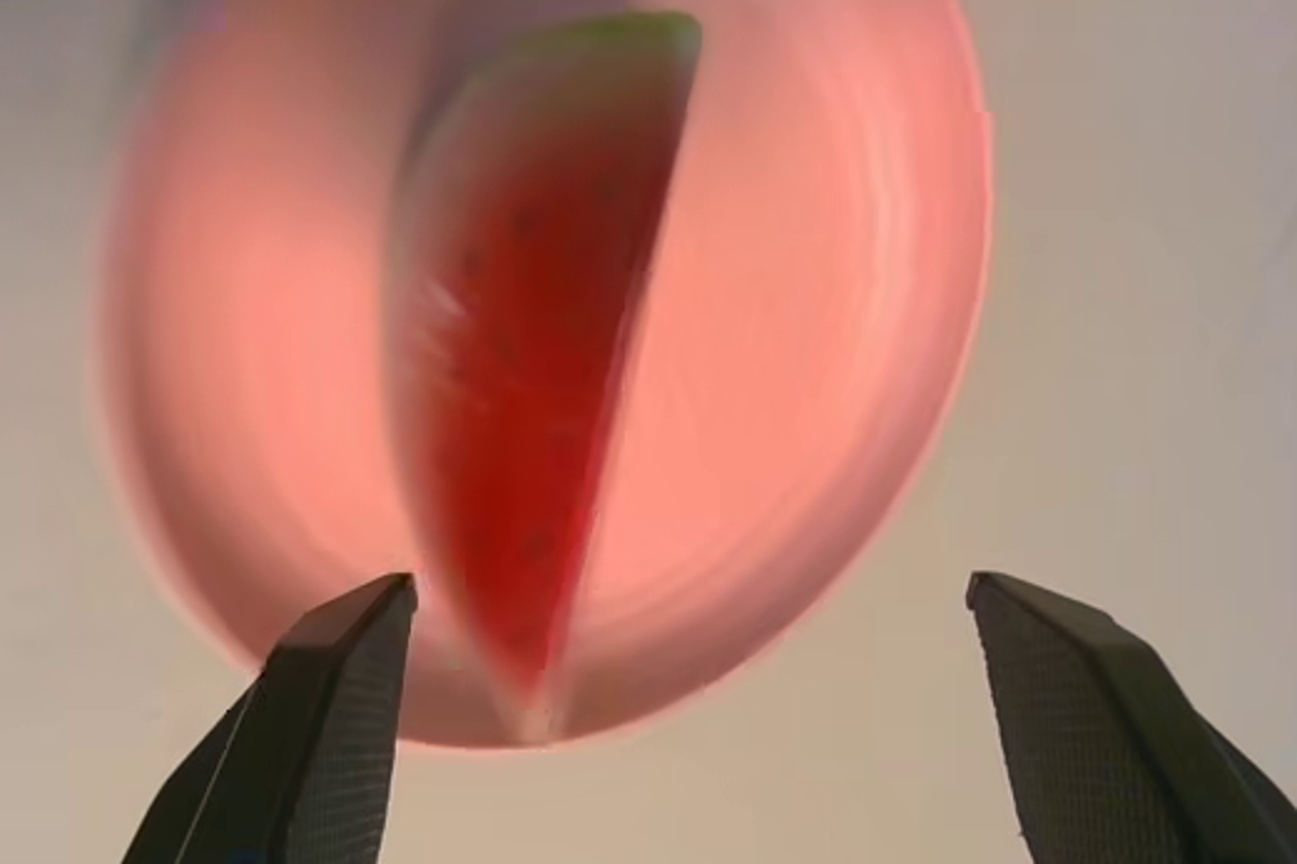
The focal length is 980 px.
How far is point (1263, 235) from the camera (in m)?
0.30
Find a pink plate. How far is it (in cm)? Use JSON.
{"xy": [822, 275], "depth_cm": 23.6}
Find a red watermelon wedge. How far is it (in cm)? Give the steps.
Pixel: (538, 327)
Opposite edges: (446, 582), (574, 24)
Apparent size = √((574 − 446)² + (582 − 24)²) = 572 px
Actual size ≈ 12.1 cm
Depth = focal length × actual size ÷ apparent size = 980 × 12.1 ÷ 572 = 20.7 cm
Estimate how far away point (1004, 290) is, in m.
0.27
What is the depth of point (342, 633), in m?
0.11
